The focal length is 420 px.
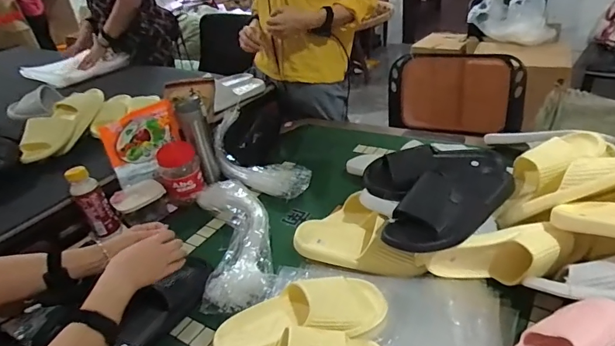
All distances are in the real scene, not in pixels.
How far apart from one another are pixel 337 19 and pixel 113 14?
37.70 inches

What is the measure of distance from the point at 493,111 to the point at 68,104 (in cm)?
180.1

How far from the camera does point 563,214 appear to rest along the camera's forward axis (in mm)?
589

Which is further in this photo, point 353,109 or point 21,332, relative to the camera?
point 353,109

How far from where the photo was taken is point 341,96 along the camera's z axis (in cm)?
130.5

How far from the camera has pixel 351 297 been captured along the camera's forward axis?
0.62 m

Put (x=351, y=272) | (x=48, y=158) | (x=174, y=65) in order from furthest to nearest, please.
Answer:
(x=174, y=65) → (x=48, y=158) → (x=351, y=272)

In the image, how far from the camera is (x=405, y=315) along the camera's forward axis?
615mm

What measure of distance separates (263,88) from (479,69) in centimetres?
126.2

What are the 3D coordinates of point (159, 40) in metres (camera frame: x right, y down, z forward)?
(-0.620, -0.557, 1.787)

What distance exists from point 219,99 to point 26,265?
0.63m

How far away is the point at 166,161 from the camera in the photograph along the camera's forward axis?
0.98 metres

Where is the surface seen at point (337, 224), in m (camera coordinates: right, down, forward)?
(0.057, 0.097, 0.782)

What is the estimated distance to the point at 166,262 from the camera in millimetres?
698

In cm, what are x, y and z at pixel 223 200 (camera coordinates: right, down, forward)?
(-18.8, 6.1, 94.2)

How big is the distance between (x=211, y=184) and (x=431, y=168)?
0.52 metres

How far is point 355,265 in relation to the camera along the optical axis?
72.0 cm

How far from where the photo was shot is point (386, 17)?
272.3cm

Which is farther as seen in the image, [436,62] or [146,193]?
[436,62]

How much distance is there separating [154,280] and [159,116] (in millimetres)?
431

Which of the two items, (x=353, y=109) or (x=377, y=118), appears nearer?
(x=377, y=118)

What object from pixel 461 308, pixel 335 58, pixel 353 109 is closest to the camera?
pixel 461 308

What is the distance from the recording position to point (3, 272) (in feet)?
2.12
